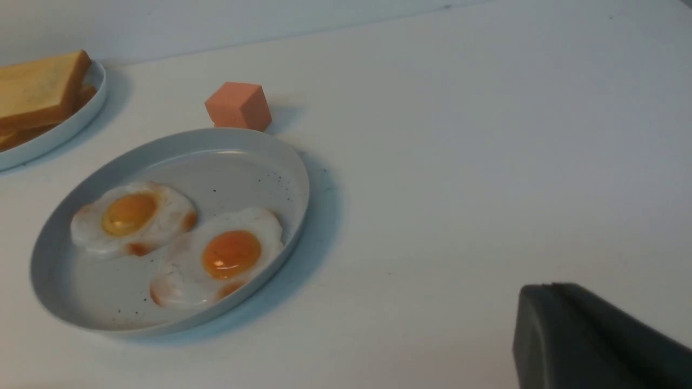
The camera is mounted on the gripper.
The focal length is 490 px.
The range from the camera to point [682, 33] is 50.2 centimeters.
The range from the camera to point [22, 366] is 30.7 centimeters.
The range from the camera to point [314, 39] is 58.8 centimeters.
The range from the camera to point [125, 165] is 41.8 centimeters.
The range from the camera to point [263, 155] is 42.4 centimeters.
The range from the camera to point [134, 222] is 36.8 centimeters.
